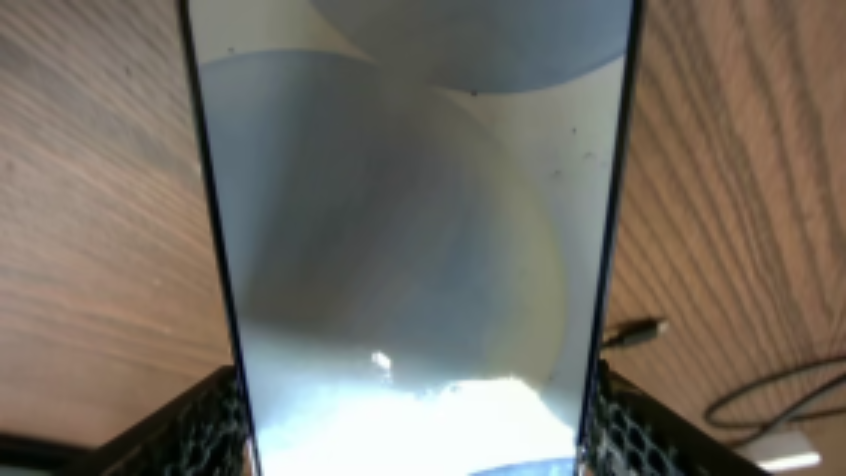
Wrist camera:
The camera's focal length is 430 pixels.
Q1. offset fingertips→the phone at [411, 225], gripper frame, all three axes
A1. 0.1 cm left, 4.1 cm up, 0.1 cm back

